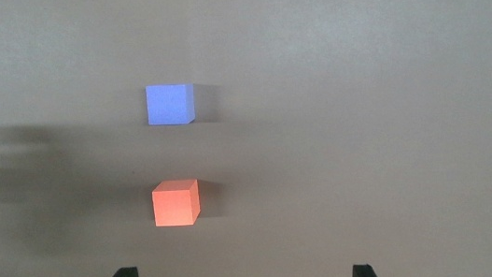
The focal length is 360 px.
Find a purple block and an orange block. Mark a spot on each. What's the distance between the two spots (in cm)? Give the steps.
Purple block: at (170, 103), depth ≈ 55.2 cm
Orange block: at (175, 202), depth ≈ 58.1 cm
Difference in the image plane ≈ 15.6 cm
Depth difference = 58.1 − 55.2 = 2.9 cm
Total distance = √(difference in the image plane² + depth difference²) = √(15.6² + 2.9²) = 15.9 cm
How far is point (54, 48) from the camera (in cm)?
59.5
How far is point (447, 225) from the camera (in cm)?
64.6
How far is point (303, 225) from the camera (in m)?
0.650
